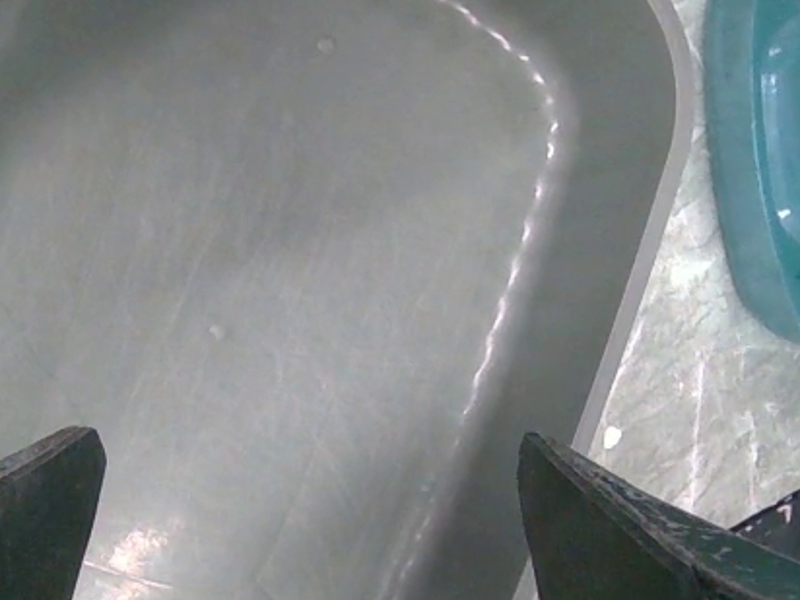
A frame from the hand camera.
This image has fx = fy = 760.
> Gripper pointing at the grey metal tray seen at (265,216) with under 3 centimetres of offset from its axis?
No
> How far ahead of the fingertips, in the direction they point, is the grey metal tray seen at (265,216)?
~149 millimetres
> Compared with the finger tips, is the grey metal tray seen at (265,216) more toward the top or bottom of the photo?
Top
